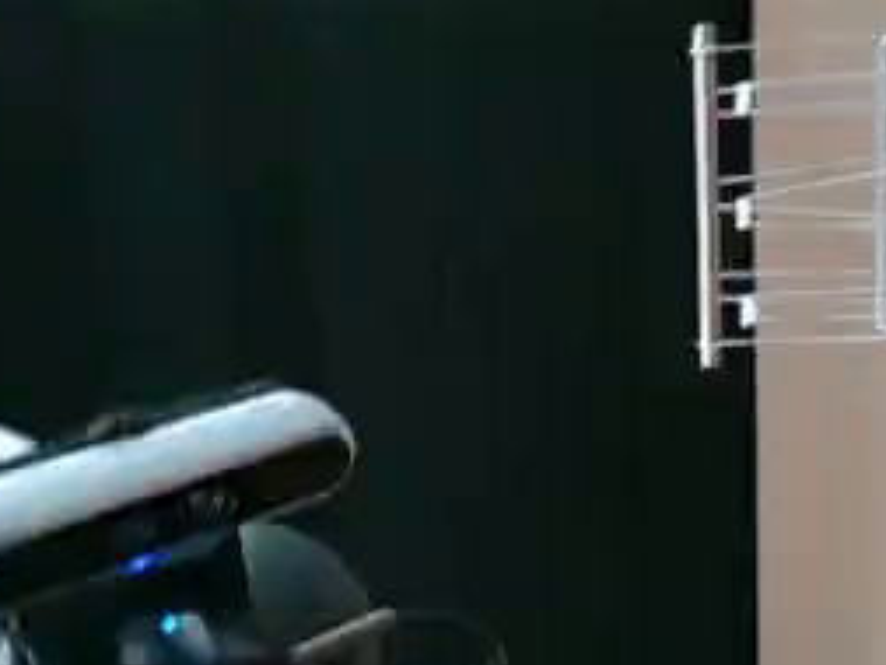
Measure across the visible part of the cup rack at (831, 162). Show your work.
True size: about 26.9 cm
Edge pixels: (832, 37), (839, 341)
Size in the image = sqrt((839 - 832)^2 + (341 - 37)^2) = 304 px
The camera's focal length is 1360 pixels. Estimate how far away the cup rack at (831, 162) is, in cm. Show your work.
Depth = focal length * true size / size in the image = 1360 * 26.9 / 304 = 120.3 cm
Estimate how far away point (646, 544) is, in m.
1.57
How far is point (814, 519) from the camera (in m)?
1.36
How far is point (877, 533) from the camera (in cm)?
118.8
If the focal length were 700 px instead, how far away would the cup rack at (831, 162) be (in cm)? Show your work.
Depth = focal length * true size / size in the image = 700 * 26.9 / 304 = 61.9 cm
